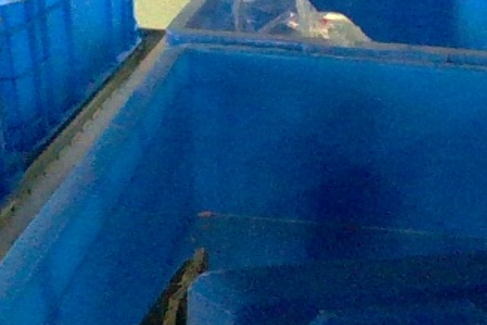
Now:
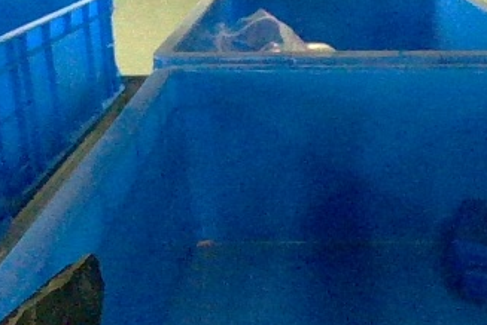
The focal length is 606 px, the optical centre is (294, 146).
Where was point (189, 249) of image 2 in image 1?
[189, 219]
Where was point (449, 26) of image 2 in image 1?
[466, 10]
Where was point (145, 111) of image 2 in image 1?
[152, 94]
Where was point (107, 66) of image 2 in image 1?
[126, 19]
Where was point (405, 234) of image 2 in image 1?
[398, 224]
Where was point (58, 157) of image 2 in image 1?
[72, 111]
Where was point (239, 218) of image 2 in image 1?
[238, 194]
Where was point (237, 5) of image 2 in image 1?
out of view
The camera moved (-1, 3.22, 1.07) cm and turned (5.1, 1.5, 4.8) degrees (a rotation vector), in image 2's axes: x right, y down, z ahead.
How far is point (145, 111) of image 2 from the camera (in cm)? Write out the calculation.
Match in image 1: (152, 94)
Lens distortion: small
Without the rotation = (152, 94) rotated by (-5.1, -1.5, -4.8) degrees = (134, 161)
Shift in y = 161 - 111 = 50 px
Pixels from centre = 161 - 146 = 15 px
Depth = (focal length * move down - pixels from centre * move ahead) / shift = (606 * 3.22 - 15 * 1.07) / 50 = (1951.32 - 16.05) / 50 = 1935.27 / 50 = 38.7 cm
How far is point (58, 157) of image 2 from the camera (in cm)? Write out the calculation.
Match in image 1: (72, 111)
Lens distortion: small
Without the rotation = (72, 111) rotated by (-5.1, -1.5, -4.8) degrees = (54, 184)
Shift in y = 184 - 157 = 27 px
Pixels from centre = 184 - 146 = 38 px
Depth = (focal length * move down - pixels from centre * move ahead) / shift = (606 * 3.22 - 38 * 1.07) / 27 = (1951.32 - 40.66) / 27 = 1910.66 / 27 = 70.8 cm
